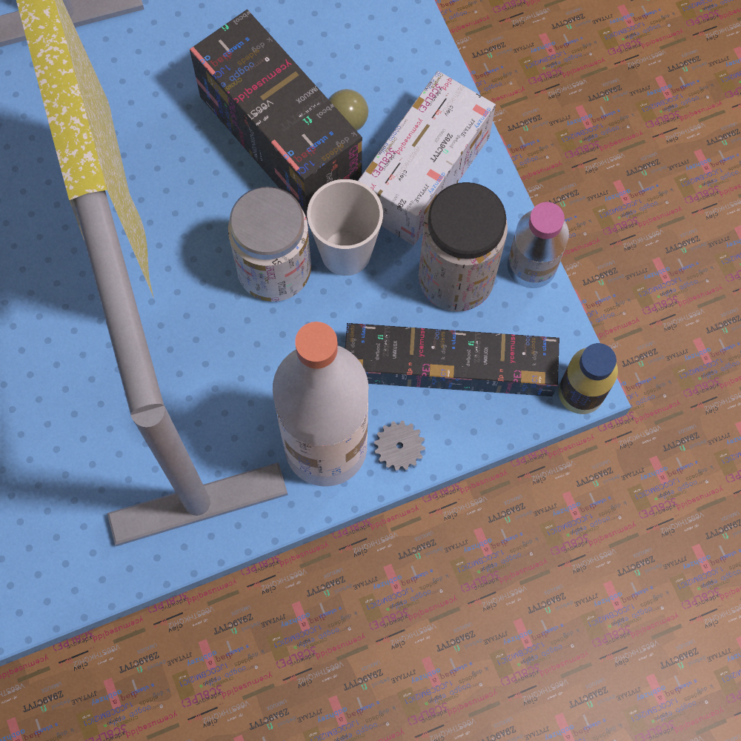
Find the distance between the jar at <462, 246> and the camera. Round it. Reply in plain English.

It's 4 feet away.

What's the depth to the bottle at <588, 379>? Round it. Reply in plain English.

Somewhere near 4 feet.

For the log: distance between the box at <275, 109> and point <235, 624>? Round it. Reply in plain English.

It's about 4 feet.

